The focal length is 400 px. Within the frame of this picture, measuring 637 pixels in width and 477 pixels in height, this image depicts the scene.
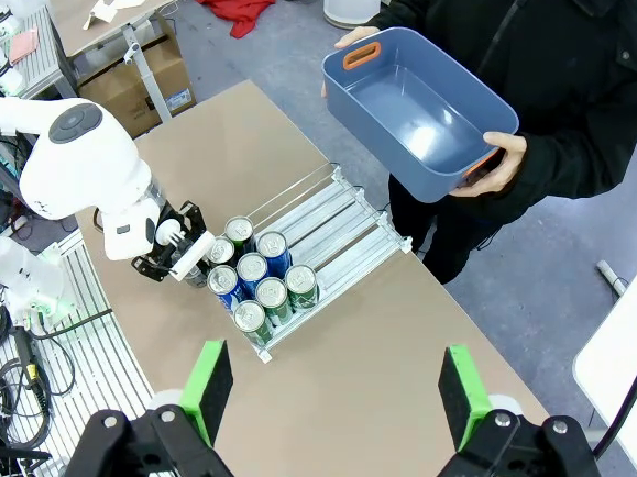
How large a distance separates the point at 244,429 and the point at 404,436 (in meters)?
0.29

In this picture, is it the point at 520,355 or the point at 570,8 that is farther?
the point at 520,355

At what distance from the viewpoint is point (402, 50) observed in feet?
2.13

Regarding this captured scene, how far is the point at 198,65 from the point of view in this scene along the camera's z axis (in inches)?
92.45

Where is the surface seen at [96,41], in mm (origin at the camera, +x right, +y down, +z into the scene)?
(-927, -821, 1320)

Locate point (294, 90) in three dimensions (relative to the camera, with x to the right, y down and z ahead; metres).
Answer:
(-0.145, -0.869, 2.215)

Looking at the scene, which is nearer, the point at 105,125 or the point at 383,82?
the point at 105,125

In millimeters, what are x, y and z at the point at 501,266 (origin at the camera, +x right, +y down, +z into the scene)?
(872, 133, 1754)

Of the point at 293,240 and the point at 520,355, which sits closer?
the point at 293,240

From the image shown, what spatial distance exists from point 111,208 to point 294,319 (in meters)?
0.41

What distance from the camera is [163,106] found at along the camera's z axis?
1.92m

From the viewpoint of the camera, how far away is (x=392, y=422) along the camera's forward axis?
663 mm

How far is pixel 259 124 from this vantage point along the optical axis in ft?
3.20

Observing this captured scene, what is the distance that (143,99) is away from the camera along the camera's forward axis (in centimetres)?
190.3

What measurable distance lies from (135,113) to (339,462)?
1988 mm

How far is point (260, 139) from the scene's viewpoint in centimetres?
95.2

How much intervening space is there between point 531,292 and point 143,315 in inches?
65.75

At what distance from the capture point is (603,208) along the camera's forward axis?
1.86 metres

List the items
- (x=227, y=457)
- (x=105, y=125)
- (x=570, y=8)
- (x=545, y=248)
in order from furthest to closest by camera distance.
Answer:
(x=545, y=248) > (x=227, y=457) > (x=570, y=8) > (x=105, y=125)

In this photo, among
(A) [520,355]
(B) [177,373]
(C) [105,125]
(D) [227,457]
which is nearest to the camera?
(C) [105,125]

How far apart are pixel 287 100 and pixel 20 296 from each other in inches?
69.69

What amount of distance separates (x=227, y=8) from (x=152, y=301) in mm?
2589

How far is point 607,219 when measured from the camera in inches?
72.24
